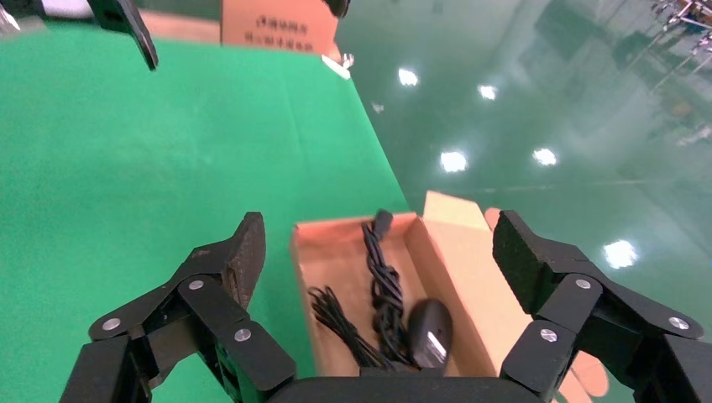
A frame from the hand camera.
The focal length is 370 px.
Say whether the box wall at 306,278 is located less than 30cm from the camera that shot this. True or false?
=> false
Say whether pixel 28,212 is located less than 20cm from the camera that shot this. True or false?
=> false
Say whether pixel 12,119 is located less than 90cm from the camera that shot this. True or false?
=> true
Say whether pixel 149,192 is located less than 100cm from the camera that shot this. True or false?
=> true
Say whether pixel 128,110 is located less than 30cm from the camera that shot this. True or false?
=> false
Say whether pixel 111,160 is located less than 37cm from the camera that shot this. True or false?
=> false
